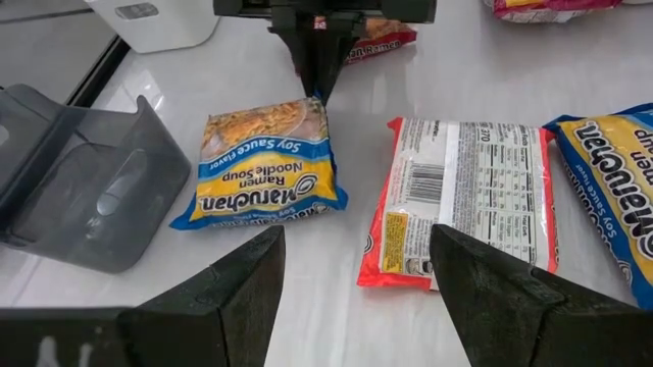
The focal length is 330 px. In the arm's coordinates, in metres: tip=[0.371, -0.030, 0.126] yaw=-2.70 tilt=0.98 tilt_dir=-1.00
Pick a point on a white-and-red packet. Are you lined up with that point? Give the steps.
White-and-red packet: at (464, 199)
Where the gripper would land if lowered straight down: (381, 329)
Error right in the picture ≈ 0.062 m
Error up in the picture ≈ 0.069 m
Picture right, in the arm's axes = (cos(yaw), sin(yaw)) = (cos(-2.70), sin(-2.70)) = (-0.904, -0.427)
Picture up, in the arm's axes = (-sin(yaw), cos(yaw)) = (0.427, -0.904)
Move = error right × picture right + error up × picture up = 0.062 × (-0.904, -0.427) + 0.069 × (0.427, -0.904) = (-0.027, -0.089) m
Goal = tip + move = (0.371, -0.030) + (-0.027, -0.089) = (0.344, -0.119) m
Length of the move = √((-0.027)² + (-0.089)²) = 0.093 m
Lined up (within 0.02 m)? 0.093 ≥ 0.02, so no
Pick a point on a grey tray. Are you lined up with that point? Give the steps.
Grey tray: at (71, 173)
Where the gripper would land if lowered straight down: (381, 329)
Error right in the picture ≈ -0.321 m
Error up in the picture ≈ 0.170 m
Picture right, in the arm's axes = (cos(yaw), sin(yaw)) = (cos(-2.70), sin(-2.70)) = (-0.904, -0.427)
Picture up, in the arm's axes = (-sin(yaw), cos(yaw)) = (0.427, -0.904)
Move = error right × picture right + error up × picture up = -0.321 × (-0.904, -0.427) + 0.170 × (0.427, -0.904) = (0.363, -0.017) m
Goal = tip + move = (0.371, -0.030) + (0.363, -0.017) = (0.734, -0.047) m
Length of the move = √(0.363² + (-0.017)²) = 0.363 m
Lined up (within 0.02 m)? 0.363 ≥ 0.02, so no
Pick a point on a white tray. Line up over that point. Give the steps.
White tray: at (153, 19)
Where the gripper would land if lowered straight down: (381, 329)
Error right in the picture ≈ -0.248 m
Error up in the picture ≈ 0.358 m
Picture right, in the arm's axes = (cos(yaw), sin(yaw)) = (cos(-2.70), sin(-2.70)) = (-0.904, -0.427)
Picture up, in the arm's axes = (-sin(yaw), cos(yaw)) = (0.427, -0.904)
Move = error right × picture right + error up × picture up = -0.248 × (-0.904, -0.427) + 0.358 × (0.427, -0.904) = (0.377, -0.218) m
Goal = tip + move = (0.371, -0.030) + (0.377, -0.218) = (0.748, -0.248) m
Length of the move = √(0.377² + (-0.218)²) = 0.435 m
Lined up to begin with (within 0.02 m)? 0.435 ≥ 0.02, so no
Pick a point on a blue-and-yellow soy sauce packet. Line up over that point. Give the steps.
Blue-and-yellow soy sauce packet: at (264, 163)
Where the gripper would land if lowered straight down: (381, 329)
Error right in the picture ≈ -0.081 m
Error up in the picture ≈ 0.123 m
Picture right, in the arm's axes = (cos(yaw), sin(yaw)) = (cos(-2.70), sin(-2.70)) = (-0.904, -0.427)
Picture up, in the arm's axes = (-sin(yaw), cos(yaw)) = (0.427, -0.904)
Move = error right × picture right + error up × picture up = -0.081 × (-0.904, -0.427) + 0.123 × (0.427, -0.904) = (0.126, -0.077) m
Goal = tip + move = (0.371, -0.030) + (0.126, -0.077) = (0.497, -0.107) m
Length of the move = √(0.126² + (-0.077)²) = 0.148 m
Lined up to begin with (within 0.02 m)? 0.148 ≥ 0.02, so no
